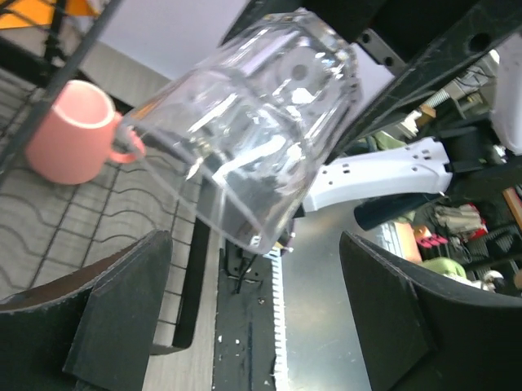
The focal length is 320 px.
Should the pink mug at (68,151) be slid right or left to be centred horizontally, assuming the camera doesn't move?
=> Right.
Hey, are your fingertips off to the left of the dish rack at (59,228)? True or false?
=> False.
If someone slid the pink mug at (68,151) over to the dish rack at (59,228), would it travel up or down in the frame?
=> Down.
